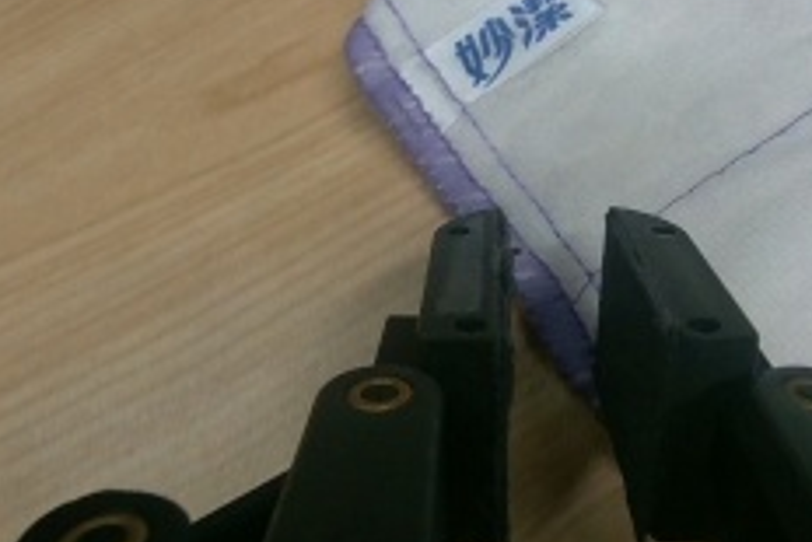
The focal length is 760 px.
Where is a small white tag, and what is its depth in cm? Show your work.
Location: (530, 22)
Edges: (495, 5), (535, 62)
Span in pixels = √((535 - 495)² + (62 - 5)²) = 70 px
Actual span ≈ 1.2 cm
Distance from the camera = focal length · actual span / span in pixels = 760 · 1.2 / 70 = 13.0 cm
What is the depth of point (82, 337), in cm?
11.7
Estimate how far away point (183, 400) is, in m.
0.11
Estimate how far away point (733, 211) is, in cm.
11.8
